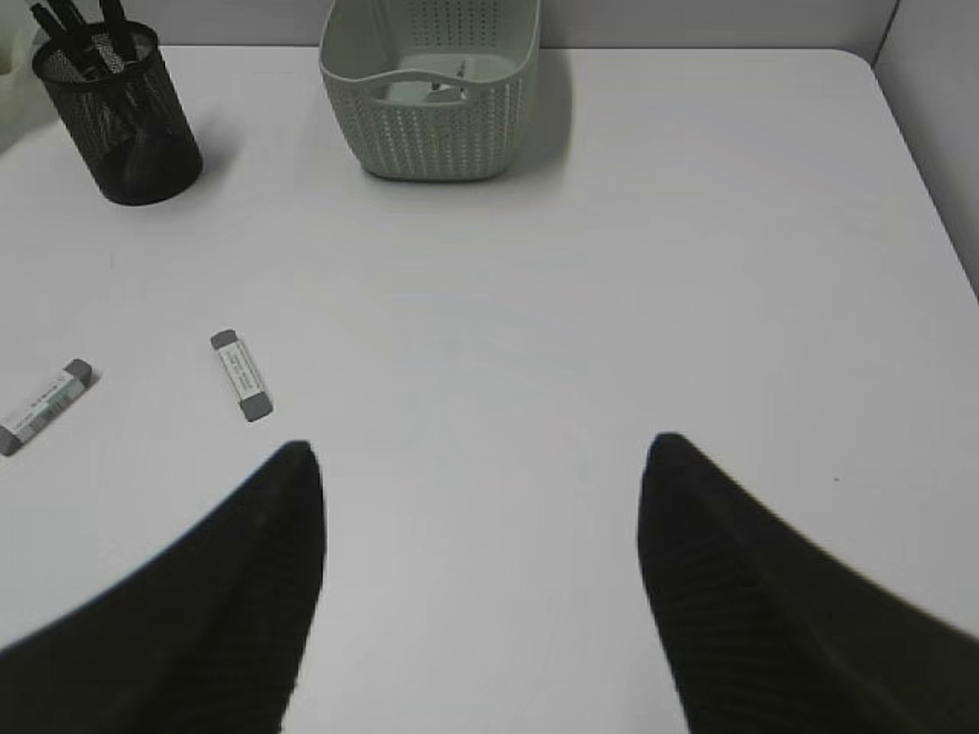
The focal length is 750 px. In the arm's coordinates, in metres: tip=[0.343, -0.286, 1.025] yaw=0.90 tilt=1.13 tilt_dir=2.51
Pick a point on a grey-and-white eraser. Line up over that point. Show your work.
Grey-and-white eraser: pixel (253, 398)
Where the gripper would land: below the picture
Error right in the picture ≈ -0.144 m
Error up in the picture ≈ 0.192 m
Picture right, in the arm's axes = (cos(yaw), sin(yaw)) = (cos(0.90), sin(0.90)) = (0.622, 0.783)
Picture up, in the arm's axes = (-sin(yaw), cos(yaw)) = (-0.783, 0.622)
Move = error right × picture right + error up × picture up = -0.144 × (0.622, 0.783) + 0.192 × (-0.783, 0.622) = (-0.240, 0.007) m
New position = tip + move = (0.343, -0.286) + (-0.240, 0.007) = (0.103, -0.279) m
Distance to move = √((-0.240)² + 0.007²) = 0.240 m
Lined up before moving (within 0.02 m)? 0.240 ≥ 0.02, so no
